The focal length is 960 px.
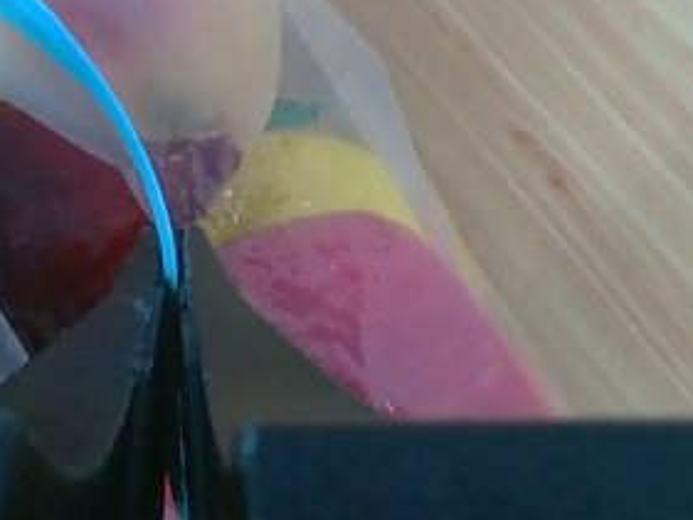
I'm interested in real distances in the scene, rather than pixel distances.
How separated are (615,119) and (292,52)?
0.316ft

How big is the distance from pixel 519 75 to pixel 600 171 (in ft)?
0.12

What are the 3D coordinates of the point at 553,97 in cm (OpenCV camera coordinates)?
(6.0, -4.9, 29.2)

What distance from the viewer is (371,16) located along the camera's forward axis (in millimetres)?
288

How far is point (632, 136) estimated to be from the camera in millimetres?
294

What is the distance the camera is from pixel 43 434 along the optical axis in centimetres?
7.5

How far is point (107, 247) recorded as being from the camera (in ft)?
0.52

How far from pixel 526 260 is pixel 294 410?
0.709ft

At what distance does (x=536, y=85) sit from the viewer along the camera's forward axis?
29.2 cm

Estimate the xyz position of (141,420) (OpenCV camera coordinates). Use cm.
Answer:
(-1.7, 1.3, 8.0)

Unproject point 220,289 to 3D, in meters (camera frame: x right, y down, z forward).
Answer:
(-0.015, 0.004, 0.117)

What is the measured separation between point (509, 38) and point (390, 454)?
10.61 inches

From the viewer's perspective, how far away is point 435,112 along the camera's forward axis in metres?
0.29

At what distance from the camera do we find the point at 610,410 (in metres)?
0.29

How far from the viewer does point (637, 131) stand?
0.964 feet

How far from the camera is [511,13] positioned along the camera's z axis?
0.29 metres
